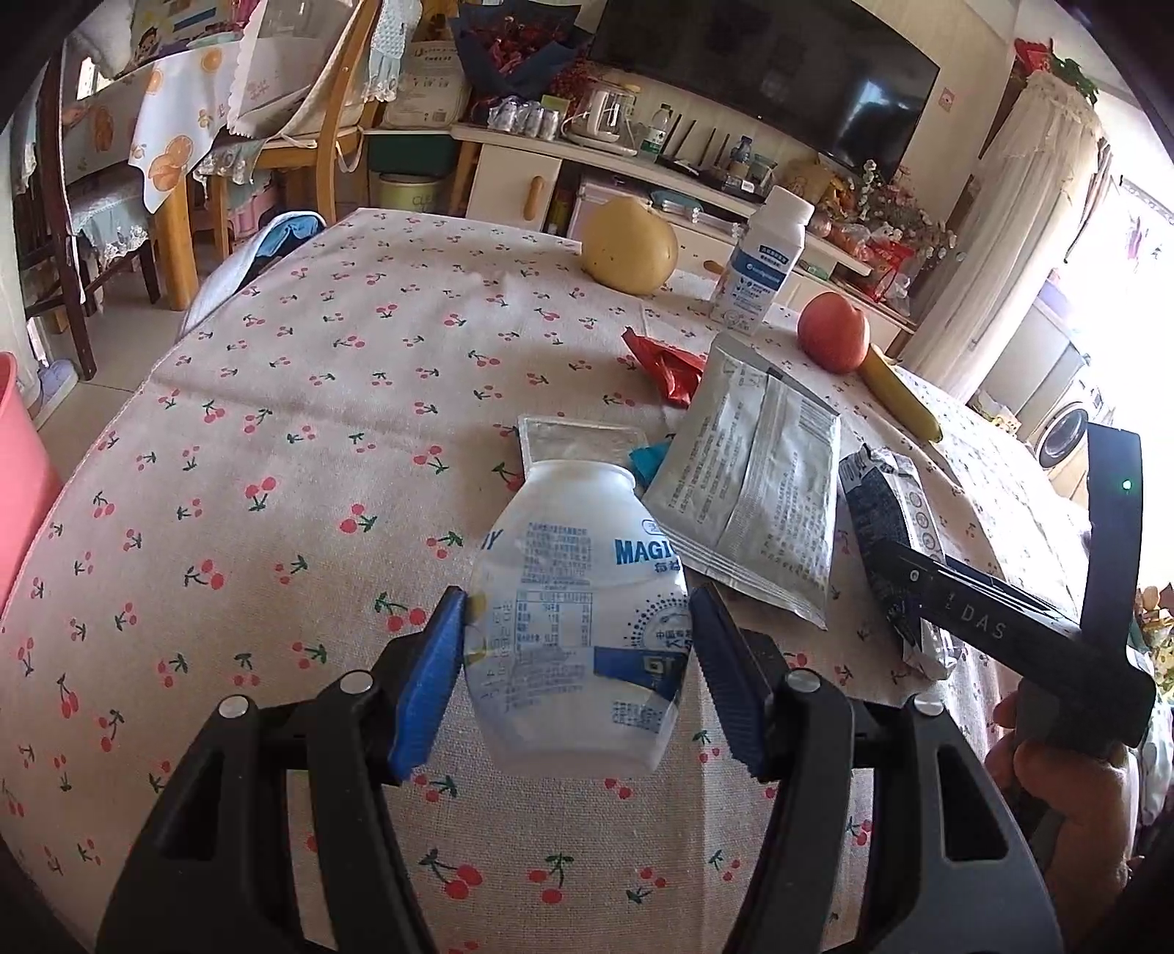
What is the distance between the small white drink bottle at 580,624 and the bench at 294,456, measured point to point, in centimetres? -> Roughly 14.4 centimetres.
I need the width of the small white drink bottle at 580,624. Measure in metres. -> I'd estimate 0.057 metres.
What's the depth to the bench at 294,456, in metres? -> Roughly 0.165 metres.
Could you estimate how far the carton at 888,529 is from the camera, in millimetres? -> Its depth is about 203 millimetres.
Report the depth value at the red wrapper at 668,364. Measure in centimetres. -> Roughly 25.3 centimetres.
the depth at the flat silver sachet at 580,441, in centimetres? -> Around 20.5 centimetres.
